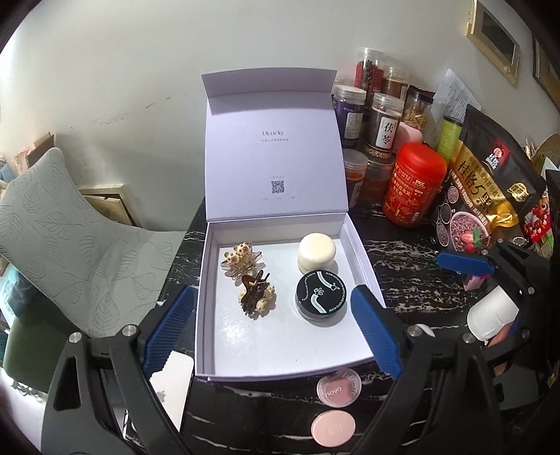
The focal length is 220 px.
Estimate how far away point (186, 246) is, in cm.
36.4
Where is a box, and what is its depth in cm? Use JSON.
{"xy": [277, 364], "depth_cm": 22.9}
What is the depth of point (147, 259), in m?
0.673
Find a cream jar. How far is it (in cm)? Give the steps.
Location: (317, 252)
Edge pixels: (297, 256), (335, 247)
Size in the image = sqrt((335 - 297)^2 + (256 - 247)^2) = 39 px
Actual size ≈ 5.6 cm
Depth = focal length * actual size / size in the image = 220 * 5.6 / 39 = 31.6 cm
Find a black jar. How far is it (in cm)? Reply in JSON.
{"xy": [321, 295], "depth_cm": 26.3}
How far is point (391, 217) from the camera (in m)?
0.392
